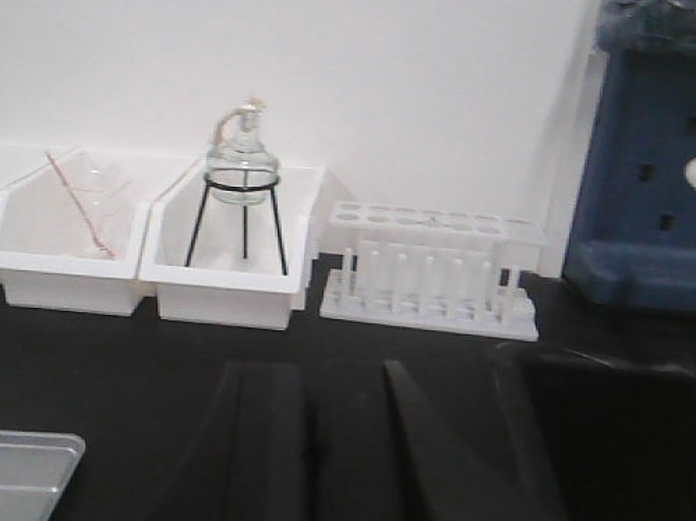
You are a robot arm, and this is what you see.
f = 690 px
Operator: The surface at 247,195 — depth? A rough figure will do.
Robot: 71 centimeters.
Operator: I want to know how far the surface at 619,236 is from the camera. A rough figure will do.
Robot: 82 centimeters.
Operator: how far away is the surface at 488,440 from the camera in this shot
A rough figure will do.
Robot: 56 centimeters.
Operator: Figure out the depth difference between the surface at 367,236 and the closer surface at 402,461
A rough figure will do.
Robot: 63 centimeters.
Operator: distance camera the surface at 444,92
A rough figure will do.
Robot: 79 centimeters.
